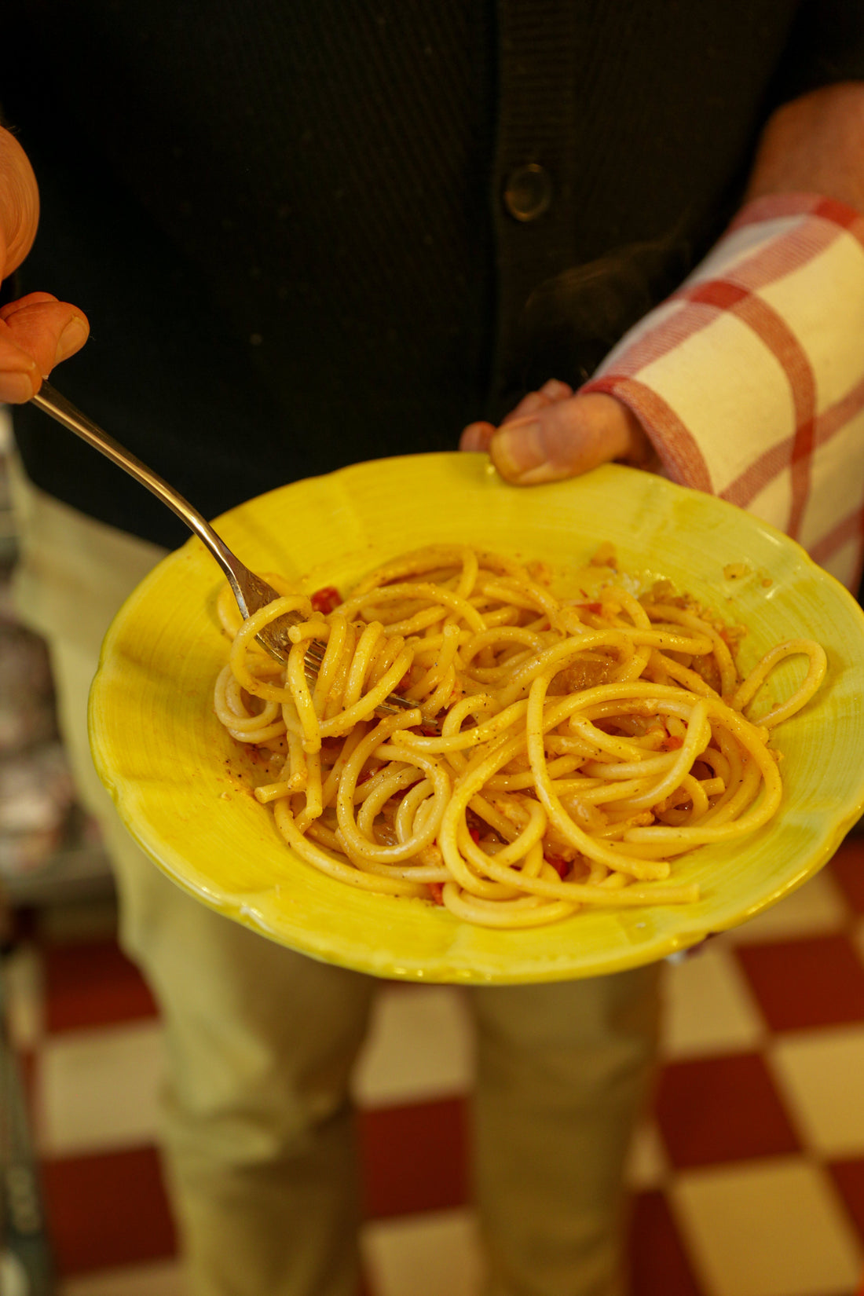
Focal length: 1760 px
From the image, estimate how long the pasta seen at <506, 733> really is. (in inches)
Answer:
At its longest, the pasta seen at <506, 733> measures roughly 6.8 in.
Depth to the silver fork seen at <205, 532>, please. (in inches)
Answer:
Along the camera's viewing axis, the silver fork seen at <205, 532> is 20.1 in out.
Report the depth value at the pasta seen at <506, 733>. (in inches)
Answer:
The pasta seen at <506, 733> is at a depth of 21.4 in.
